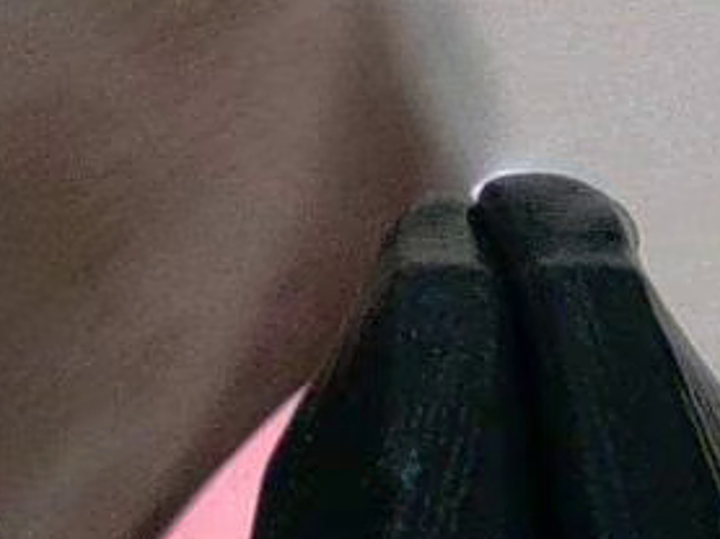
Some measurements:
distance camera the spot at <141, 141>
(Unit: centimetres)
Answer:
47.4 centimetres from the camera.
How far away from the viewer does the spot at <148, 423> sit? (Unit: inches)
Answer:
17.2 inches.
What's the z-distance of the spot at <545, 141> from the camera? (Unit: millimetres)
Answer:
843 millimetres, roughly.
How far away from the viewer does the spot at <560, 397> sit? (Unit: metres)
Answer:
It's 0.065 metres away.
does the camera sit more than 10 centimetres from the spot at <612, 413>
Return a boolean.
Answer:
false
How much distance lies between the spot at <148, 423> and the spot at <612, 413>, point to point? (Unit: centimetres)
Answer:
Roughly 38.9 centimetres in a straight line.
